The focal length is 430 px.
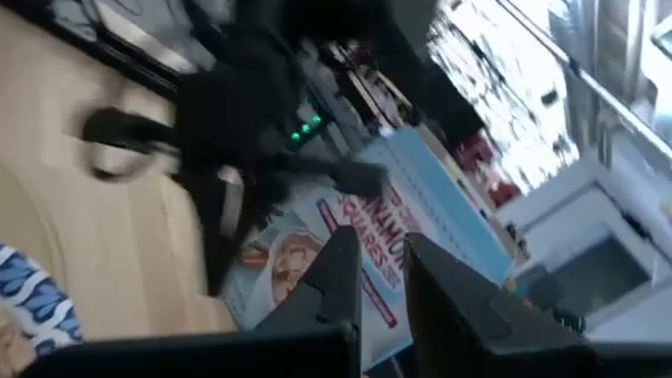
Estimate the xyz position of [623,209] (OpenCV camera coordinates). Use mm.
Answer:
(2629, 185, 3829)

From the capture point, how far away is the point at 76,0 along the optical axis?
623 millimetres

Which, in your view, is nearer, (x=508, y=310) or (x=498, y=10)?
(x=508, y=310)

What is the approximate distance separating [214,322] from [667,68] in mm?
3065

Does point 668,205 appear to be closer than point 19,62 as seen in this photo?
No

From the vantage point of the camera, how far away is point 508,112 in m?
4.36

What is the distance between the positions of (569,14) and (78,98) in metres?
4.02

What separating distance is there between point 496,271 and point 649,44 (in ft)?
9.70

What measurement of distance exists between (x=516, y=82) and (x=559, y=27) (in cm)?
66.3

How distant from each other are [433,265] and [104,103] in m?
0.65

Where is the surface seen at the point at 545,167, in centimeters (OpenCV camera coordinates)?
(210.1, -21.3, 423.3)

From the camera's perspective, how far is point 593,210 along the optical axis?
394.7 centimetres

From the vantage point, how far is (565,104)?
162.48 inches

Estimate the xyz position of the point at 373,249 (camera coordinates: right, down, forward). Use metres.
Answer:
(0.008, 0.012, 0.089)

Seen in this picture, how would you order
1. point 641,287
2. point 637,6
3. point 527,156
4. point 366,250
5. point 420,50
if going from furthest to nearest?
point 527,156, point 641,287, point 637,6, point 366,250, point 420,50

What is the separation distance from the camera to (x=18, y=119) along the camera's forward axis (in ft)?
1.55

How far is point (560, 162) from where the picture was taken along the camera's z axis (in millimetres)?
4173

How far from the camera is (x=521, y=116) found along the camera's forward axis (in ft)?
14.17

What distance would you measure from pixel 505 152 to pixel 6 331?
4567 mm

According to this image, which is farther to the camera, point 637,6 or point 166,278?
point 637,6

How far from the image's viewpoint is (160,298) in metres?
0.47

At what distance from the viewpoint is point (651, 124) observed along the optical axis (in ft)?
11.03

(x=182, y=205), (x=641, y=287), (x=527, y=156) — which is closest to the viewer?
(x=182, y=205)
